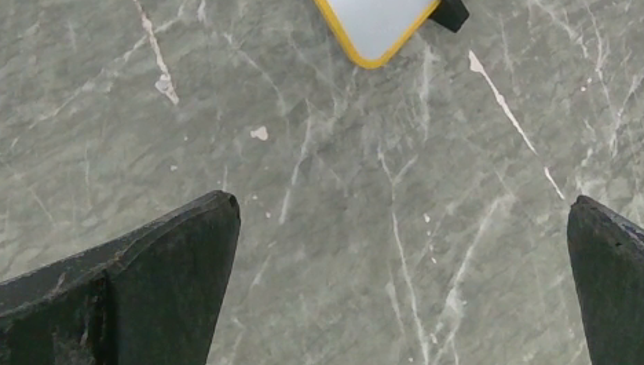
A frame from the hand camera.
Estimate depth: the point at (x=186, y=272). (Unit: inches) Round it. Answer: 5 inches
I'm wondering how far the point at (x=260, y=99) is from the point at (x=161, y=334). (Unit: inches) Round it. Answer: 14 inches
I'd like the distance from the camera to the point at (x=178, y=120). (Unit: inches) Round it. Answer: 18 inches
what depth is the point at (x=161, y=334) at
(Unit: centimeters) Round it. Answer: 12 centimeters
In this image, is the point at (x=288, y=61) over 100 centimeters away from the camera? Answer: no
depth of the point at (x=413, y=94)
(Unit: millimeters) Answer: 456 millimeters
